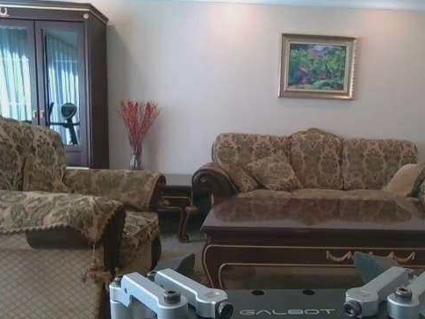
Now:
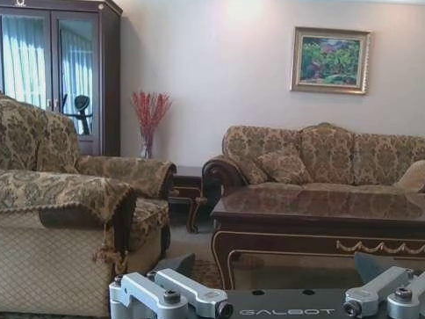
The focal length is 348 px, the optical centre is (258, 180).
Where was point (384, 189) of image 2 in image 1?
[373, 193]
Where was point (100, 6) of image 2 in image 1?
[85, 15]
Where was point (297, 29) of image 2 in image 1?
[283, 36]
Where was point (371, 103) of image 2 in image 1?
[359, 108]
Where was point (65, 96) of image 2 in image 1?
[51, 104]
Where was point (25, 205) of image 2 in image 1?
[12, 227]
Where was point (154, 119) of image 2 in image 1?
[142, 128]
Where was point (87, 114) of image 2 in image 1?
[74, 122]
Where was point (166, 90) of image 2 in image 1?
[154, 99]
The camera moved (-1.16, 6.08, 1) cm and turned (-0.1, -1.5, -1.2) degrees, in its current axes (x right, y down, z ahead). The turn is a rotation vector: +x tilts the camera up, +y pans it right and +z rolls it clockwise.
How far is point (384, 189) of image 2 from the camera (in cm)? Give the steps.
Same point in image 1: (373, 193)
Lens distortion: small
Without the rotation = (373, 193) rotated by (0.1, 1.5, 1.2) degrees = (383, 195)
Parallax in y = 195 − 189 = 6 px, too small to triangulate
Depth by eye ≈ 318.1 cm
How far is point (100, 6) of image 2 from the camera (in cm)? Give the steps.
Same point in image 1: (85, 15)
Lens distortion: small
Without the rotation = (85, 15) rotated by (0.1, 1.5, 1.2) degrees = (100, 13)
Parallax in y = 13 − 6 = 7 px, too small to triangulate
Depth by eye ≈ 311.9 cm
